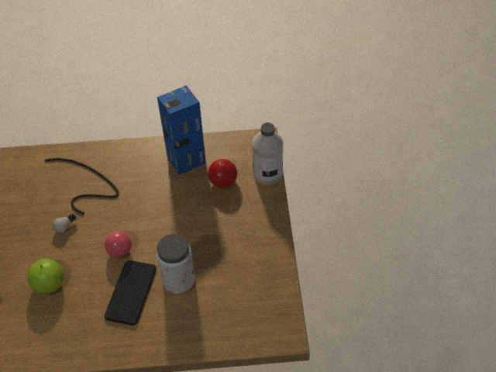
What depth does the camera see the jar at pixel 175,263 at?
4.4 feet

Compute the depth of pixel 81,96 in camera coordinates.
9.1 feet

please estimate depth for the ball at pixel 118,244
4.7 feet

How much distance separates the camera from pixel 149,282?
4.7 feet

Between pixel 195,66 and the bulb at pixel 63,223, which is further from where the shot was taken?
pixel 195,66

